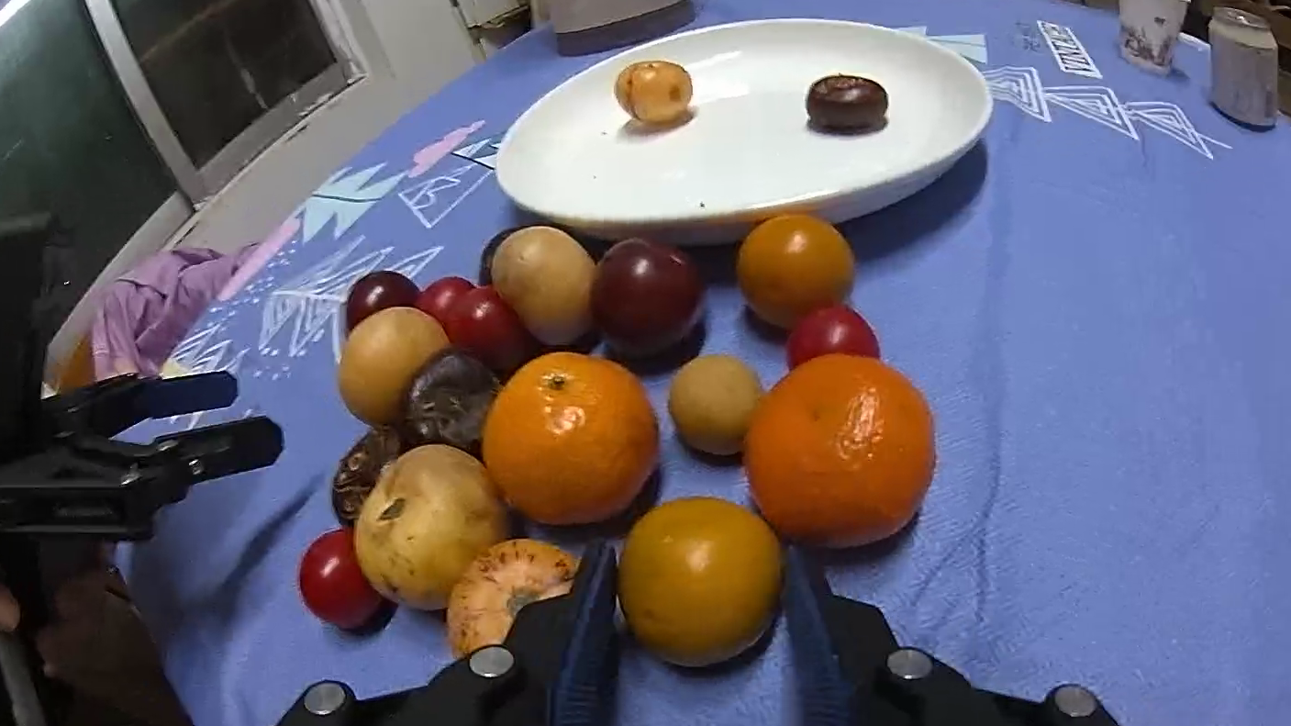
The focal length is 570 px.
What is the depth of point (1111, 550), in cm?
11.7
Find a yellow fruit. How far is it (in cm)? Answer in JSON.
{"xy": [698, 562], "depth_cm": 10.7}
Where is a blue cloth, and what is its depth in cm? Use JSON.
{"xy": [1173, 363], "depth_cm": 14.3}
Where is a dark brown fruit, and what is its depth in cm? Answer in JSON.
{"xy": [841, 102], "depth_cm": 23.8}
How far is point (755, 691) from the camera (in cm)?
12.0
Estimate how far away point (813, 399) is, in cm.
12.3
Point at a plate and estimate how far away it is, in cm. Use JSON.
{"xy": [750, 156], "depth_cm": 25.4}
